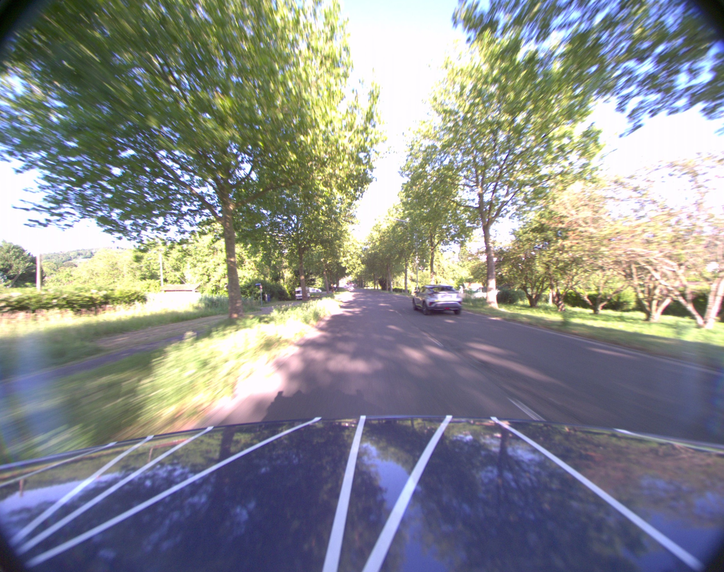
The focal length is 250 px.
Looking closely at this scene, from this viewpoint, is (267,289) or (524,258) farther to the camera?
(267,289)

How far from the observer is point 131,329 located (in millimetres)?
16394

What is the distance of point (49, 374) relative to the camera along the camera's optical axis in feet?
28.0

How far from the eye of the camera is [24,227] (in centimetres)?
859

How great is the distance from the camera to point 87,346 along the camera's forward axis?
36.0 feet

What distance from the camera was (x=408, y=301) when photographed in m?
23.1

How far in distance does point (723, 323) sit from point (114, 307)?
4318 centimetres

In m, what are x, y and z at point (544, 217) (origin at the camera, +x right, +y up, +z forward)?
(15.05, 5.88, 21.16)

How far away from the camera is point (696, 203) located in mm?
14711

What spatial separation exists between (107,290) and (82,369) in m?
18.8

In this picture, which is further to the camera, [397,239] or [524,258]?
[397,239]

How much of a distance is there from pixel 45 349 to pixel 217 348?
939 cm

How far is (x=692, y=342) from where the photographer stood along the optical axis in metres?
10.8

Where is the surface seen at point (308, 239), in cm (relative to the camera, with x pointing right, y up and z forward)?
(-460, 412, 2144)

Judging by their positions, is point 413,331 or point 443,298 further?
point 443,298

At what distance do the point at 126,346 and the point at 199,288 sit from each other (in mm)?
25923

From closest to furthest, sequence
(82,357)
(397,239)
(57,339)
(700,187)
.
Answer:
(82,357), (57,339), (700,187), (397,239)

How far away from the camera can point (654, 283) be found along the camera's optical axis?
15.3 metres

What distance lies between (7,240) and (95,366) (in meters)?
91.9

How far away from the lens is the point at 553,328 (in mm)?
8100

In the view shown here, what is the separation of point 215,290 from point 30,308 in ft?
65.5

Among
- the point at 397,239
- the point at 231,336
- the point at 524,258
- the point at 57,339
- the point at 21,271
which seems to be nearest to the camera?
the point at 231,336

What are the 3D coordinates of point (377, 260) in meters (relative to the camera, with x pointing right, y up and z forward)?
(3.38, 6.84, 60.70)
